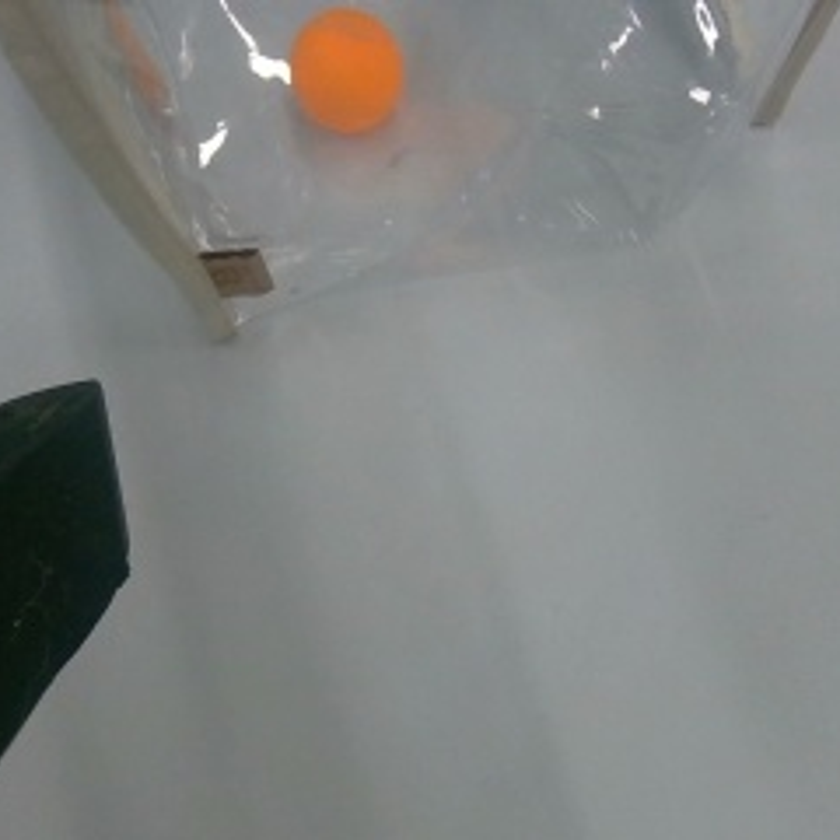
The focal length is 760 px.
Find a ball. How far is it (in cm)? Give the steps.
Position in the image: (348, 71)
Edge pixels: (292, 71), (404, 71)
Size in the image = 404 − 292 = 112 px
Real size ≈ 4.1 cm
Depth = focal length × real size / size in the image = 760 × 4.1 / 112 = 27.8 cm
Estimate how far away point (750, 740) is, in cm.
25.4
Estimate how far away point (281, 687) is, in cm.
25.6
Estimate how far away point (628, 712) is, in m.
0.255
